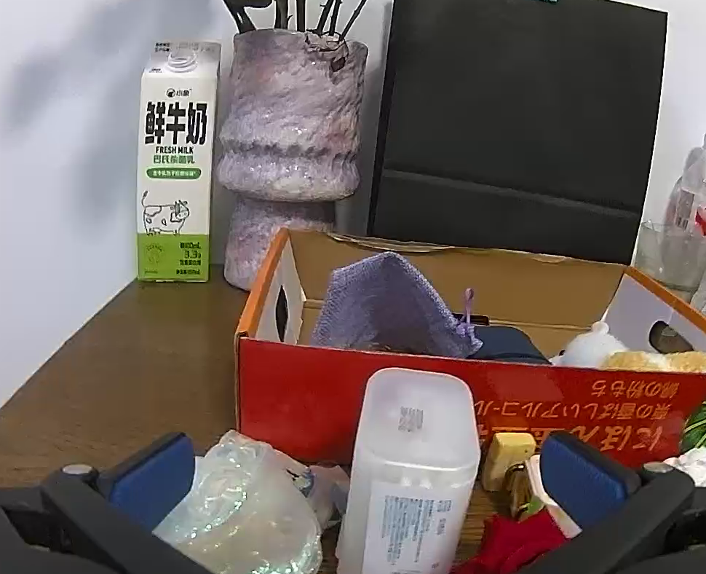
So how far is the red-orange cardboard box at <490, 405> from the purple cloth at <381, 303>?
9.5 cm
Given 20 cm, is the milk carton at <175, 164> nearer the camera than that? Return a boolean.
false
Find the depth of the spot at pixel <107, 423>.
29.3 cm
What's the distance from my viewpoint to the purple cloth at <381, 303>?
32.7 cm
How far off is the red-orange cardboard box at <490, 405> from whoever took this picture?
26.6 cm
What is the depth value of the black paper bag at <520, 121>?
46.1 cm
